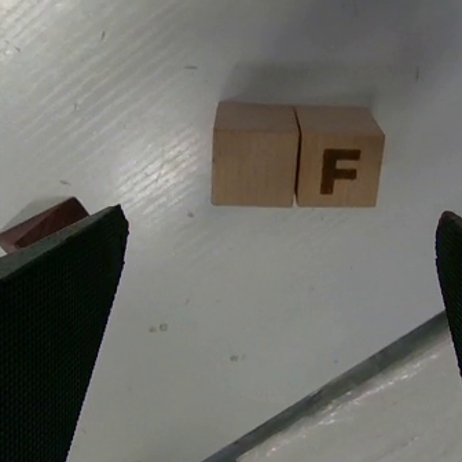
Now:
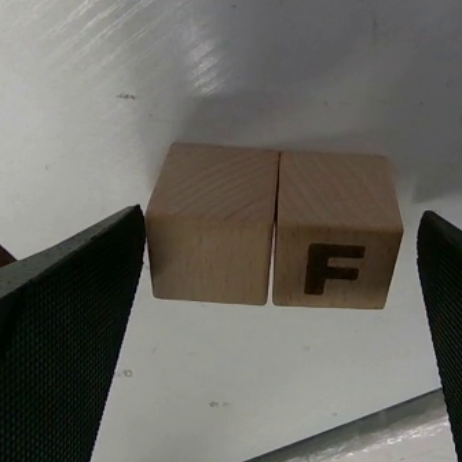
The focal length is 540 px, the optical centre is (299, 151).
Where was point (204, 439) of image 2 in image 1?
[222, 402]
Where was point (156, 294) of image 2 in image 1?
[213, 201]
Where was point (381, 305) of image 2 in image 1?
[374, 202]
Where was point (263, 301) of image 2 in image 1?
[290, 204]
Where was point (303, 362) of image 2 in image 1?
[309, 304]
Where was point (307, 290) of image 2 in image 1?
[322, 191]
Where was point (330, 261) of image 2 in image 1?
[337, 164]
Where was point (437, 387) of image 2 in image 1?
[418, 325]
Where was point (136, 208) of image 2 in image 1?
on the gripper
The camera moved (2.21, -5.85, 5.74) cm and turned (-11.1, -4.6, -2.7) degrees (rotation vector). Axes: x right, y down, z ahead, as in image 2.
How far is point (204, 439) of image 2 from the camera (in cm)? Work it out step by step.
Same point in image 1: (222, 402)
Lens distortion: small
With the camera's turn undone = (222, 402) rotated by (11.1, 4.6, 2.7) degrees = (261, 280)
Disparity in y = 280 - 439 = -159 px
Pixels from centre = 280 - 151 = 129 px
Depth = (focal length * move down - pixels from centre * move ahead) / disparity = (540 * (-5.85) - 129 * 5.74) / (-159) = (-3159 - 740.46) / (-159) = -3899.46 / (-159) = 24.5 cm
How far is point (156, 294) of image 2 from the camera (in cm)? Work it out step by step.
Same point in image 1: (213, 201)
Lens distortion: small
With the camera's turn undone = (213, 201) rotated by (11.1, 4.6, 2.7) degrees = (257, 93)
Disparity in y = 93 - 294 = -201 px
Pixels from centre = 93 - 151 = -58 px
Depth = (focal length * move down - pixels from centre * move ahead) / disparity = (540 * (-5.85) - (-58) * 5.74) / (-201) = (-3159 - (-332.92)) / (-201) = -2826.08 / (-201) = 14.1 cm
